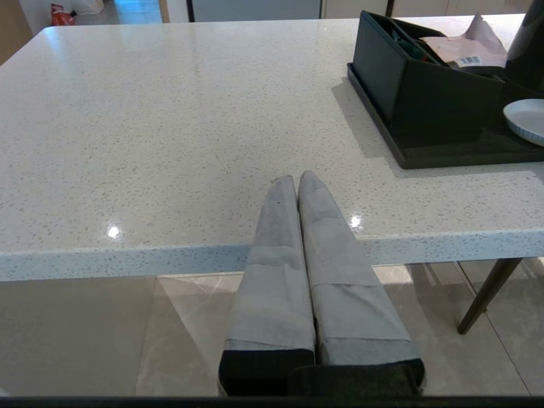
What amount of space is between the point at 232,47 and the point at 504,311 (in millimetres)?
1229

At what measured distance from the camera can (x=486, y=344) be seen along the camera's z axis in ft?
3.86

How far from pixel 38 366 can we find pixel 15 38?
2.60m

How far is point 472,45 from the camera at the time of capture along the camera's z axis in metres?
0.43

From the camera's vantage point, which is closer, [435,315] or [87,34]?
[87,34]

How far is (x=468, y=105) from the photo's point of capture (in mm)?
413

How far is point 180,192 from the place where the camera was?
0.36m

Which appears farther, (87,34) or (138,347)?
(138,347)

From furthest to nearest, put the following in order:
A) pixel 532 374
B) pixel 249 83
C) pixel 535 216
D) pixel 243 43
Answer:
1. pixel 532 374
2. pixel 243 43
3. pixel 249 83
4. pixel 535 216

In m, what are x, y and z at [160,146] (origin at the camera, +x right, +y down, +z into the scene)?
(-0.128, -0.065, 0.416)

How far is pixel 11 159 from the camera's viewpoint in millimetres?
396

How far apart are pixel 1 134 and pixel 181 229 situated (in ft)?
0.95

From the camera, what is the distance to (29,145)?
41.4 cm

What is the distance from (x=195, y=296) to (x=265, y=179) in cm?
105.3

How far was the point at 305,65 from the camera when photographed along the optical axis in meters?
0.60

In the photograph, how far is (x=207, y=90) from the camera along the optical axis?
20.62 inches

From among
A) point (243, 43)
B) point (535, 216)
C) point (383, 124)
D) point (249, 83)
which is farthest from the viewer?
point (243, 43)

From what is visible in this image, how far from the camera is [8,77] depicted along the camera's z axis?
0.55 meters

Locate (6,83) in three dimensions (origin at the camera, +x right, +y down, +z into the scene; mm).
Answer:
(-395, -179, 535)

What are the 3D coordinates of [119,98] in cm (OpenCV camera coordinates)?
(-21.0, -14.5, 50.2)

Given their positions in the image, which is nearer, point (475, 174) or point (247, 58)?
point (475, 174)

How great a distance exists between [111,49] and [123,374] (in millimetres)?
824

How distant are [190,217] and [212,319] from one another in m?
1.02
